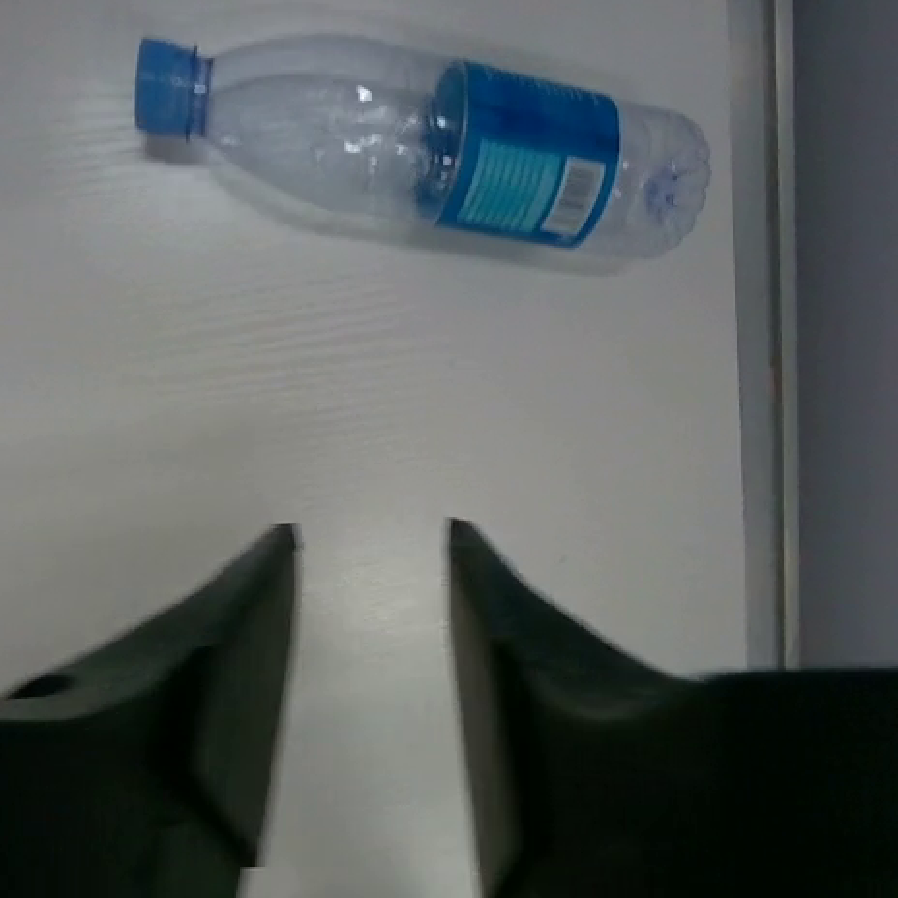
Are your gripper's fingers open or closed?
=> They are open, with a gap between them.
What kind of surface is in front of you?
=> A plain white tabletop
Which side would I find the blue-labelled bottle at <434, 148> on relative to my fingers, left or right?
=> Right, judging by the image.
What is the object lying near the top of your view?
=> A clear plastic bottle
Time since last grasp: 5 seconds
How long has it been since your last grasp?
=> 5 seconds
